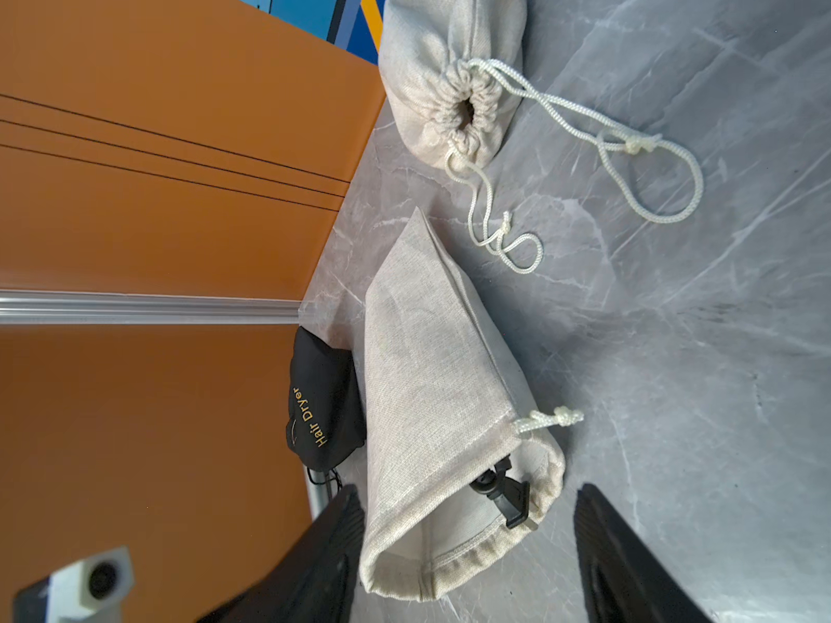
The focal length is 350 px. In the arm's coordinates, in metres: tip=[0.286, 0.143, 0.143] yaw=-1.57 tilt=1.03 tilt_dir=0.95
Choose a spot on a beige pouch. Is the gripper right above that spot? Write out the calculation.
Beige pouch: at (452, 409)
Spot straight below the gripper: (684, 424)
Gap right in the picture ≈ -0.097 m
Gap up in the picture ≈ -0.002 m
Picture right, in the arm's axes = (cos(yaw), sin(yaw)) = (cos(-1.57), sin(-1.57)) = (0.001, -1.000)
Picture up, in the arm's axes = (-sin(yaw), cos(yaw)) = (1.000, 0.001)
Move = gap right * picture right + gap up * picture up = -0.097 * (0.001, -1.000) + (-0.002) * (1.000, 0.001) = (-0.002, 0.097) m
New position = tip + move = (0.286, 0.143) + (-0.002, 0.097) = (0.284, 0.240) m
Distance to move = sqrt((-0.002)^2 + 0.097^2) = 0.097 m
Lined up (within 0.02 m)? 0.097 >= 0.02, so no
